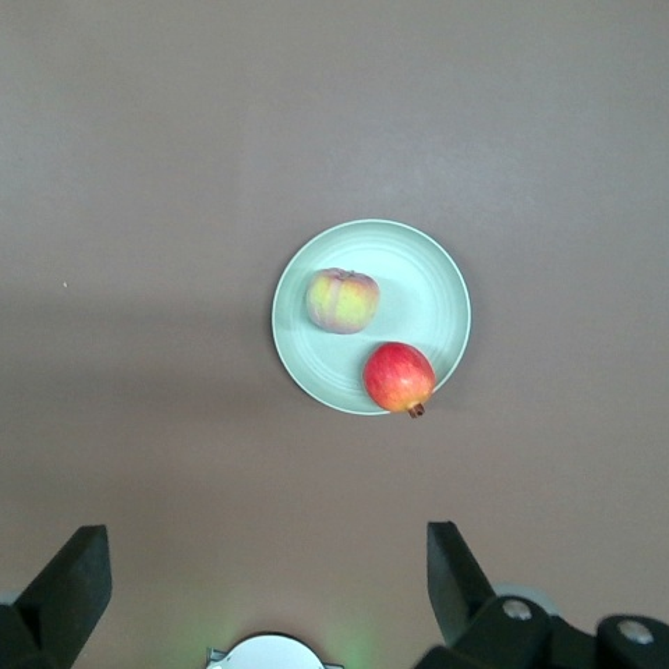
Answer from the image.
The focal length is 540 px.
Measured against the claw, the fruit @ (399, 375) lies right.
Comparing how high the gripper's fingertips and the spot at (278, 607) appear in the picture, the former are higher.
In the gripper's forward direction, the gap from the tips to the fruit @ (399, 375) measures 0.41 m.
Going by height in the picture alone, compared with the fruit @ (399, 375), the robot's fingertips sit lower.
